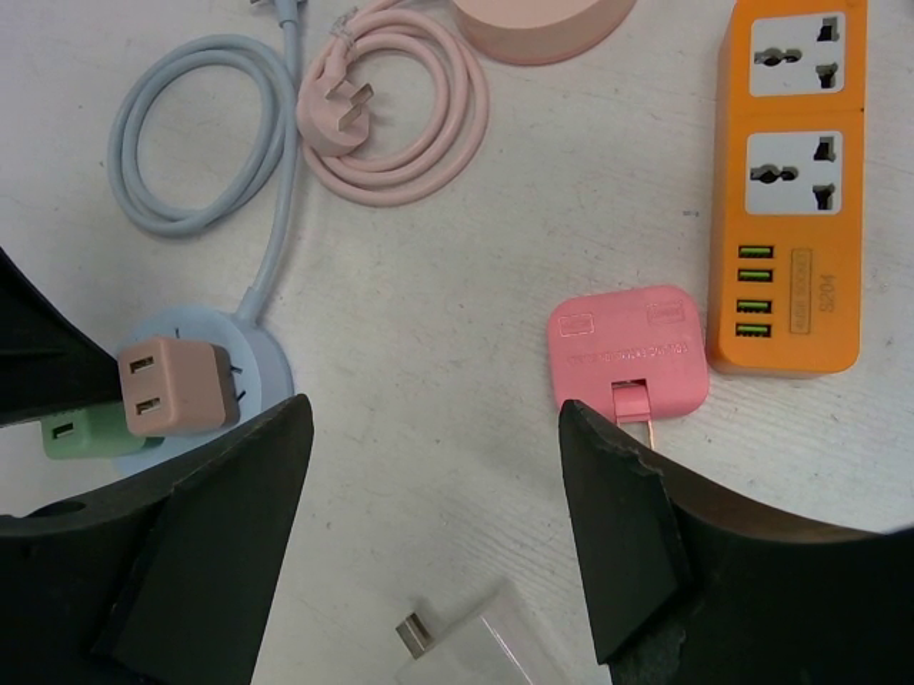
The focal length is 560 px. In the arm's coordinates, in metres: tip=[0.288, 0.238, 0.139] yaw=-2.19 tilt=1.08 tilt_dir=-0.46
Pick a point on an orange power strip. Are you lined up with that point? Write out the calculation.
Orange power strip: pixel (786, 296)
Going straight down, the gripper lands at: (515, 427)
Error right in the picture ≈ 0.111 m
Error up in the picture ≈ 0.049 m
Picture right, in the arm's axes = (cos(yaw), sin(yaw)) = (cos(-2.19), sin(-2.19)) = (-0.580, -0.814)
Picture up, in the arm's axes = (-sin(yaw), cos(yaw)) = (0.814, -0.580)
Move = error right * picture right + error up * picture up = 0.111 * (-0.580, -0.814) + 0.049 * (0.814, -0.580) = (-0.024, -0.119) m
Target = tip + move = (0.288, 0.238) + (-0.024, -0.119) = (0.264, 0.119) m
Distance to move = sqrt((-0.024)^2 + (-0.119)^2) = 0.121 m
Lined up (within 0.02 m)? 0.121 >= 0.02, so no
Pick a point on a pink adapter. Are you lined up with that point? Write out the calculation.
Pink adapter: pixel (626, 350)
Going straight down, the gripper lands at: (515, 427)
Error right in the picture ≈ 0.052 m
Error up in the picture ≈ 0.032 m
Picture right, in the arm's axes = (cos(yaw), sin(yaw)) = (cos(-2.19), sin(-2.19)) = (-0.580, -0.814)
Picture up, in the arm's axes = (-sin(yaw), cos(yaw)) = (0.814, -0.580)
Move = error right * picture right + error up * picture up = 0.052 * (-0.580, -0.814) + 0.032 * (0.814, -0.580) = (-0.004, -0.061) m
Target = tip + move = (0.288, 0.238) + (-0.004, -0.061) = (0.284, 0.177) m
Distance to move = sqrt((-0.004)^2 + (-0.061)^2) = 0.061 m
Lined up (within 0.02 m)? 0.061 >= 0.02, so no
